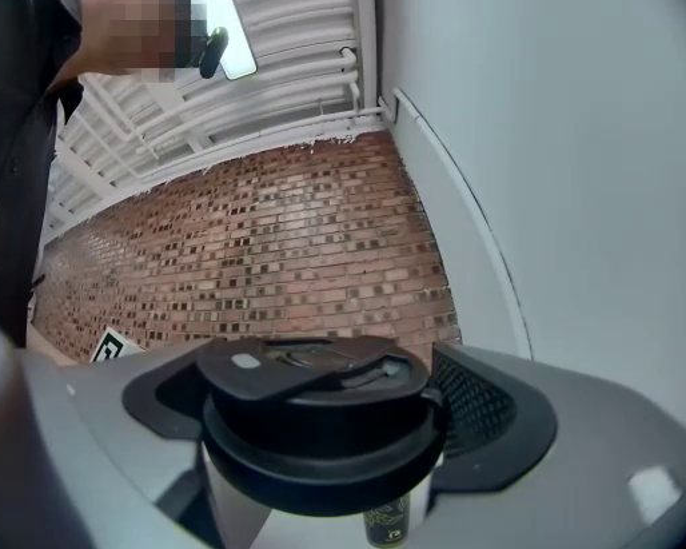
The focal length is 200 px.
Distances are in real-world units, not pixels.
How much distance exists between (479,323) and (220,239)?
1.37m

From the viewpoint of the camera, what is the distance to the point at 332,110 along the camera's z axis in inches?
55.93

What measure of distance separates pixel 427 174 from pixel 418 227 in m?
0.28

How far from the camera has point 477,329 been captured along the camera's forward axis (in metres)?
0.70

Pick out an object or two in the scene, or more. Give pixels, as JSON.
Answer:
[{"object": "lid", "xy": [320, 414]}, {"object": "cup", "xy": [386, 522]}]

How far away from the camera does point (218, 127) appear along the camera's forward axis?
135.8cm

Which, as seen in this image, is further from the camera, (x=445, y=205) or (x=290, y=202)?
(x=290, y=202)

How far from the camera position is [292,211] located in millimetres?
1097

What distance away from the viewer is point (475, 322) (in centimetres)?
71.0

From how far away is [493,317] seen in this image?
0.59m

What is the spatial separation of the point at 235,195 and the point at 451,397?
1.46 meters

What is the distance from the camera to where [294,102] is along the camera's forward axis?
1.29 m

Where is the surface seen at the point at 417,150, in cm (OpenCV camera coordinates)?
(40.7, -65.1, 92.6)

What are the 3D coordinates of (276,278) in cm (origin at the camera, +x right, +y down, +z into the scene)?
(-33.1, 2.4, 98.4)

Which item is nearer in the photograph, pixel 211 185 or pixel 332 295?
pixel 332 295

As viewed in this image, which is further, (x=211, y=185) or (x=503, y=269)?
(x=211, y=185)

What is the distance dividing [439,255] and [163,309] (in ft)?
5.25

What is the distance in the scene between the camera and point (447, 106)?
54.5cm
